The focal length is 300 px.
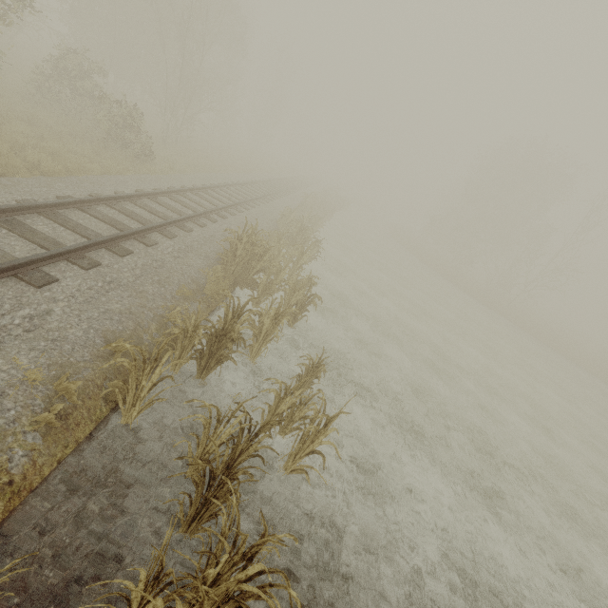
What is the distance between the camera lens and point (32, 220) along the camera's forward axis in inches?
249

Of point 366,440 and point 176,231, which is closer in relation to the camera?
point 366,440

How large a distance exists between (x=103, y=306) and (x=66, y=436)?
92.6 inches

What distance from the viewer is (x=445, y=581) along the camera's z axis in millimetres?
5086

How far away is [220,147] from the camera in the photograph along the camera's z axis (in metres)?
30.7

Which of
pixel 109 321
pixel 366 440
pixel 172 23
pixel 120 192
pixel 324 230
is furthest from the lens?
pixel 324 230

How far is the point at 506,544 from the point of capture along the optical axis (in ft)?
21.1

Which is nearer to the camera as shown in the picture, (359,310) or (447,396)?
(447,396)

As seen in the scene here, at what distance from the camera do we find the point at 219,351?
219 inches

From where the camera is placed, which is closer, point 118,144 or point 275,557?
point 275,557

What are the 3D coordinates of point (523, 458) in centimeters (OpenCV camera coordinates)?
(711, 499, 983)

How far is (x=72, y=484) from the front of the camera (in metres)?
3.76

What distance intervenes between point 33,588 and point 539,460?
42.8 ft

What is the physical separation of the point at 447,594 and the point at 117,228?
9988mm

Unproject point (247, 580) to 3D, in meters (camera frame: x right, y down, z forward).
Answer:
(-0.52, 2.54, 2.79)

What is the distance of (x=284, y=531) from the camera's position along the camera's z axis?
4508mm

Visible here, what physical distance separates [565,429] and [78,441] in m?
18.1

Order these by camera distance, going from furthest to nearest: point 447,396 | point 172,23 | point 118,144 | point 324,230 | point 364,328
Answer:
point 324,230
point 172,23
point 118,144
point 364,328
point 447,396

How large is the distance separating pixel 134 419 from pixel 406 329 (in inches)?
495
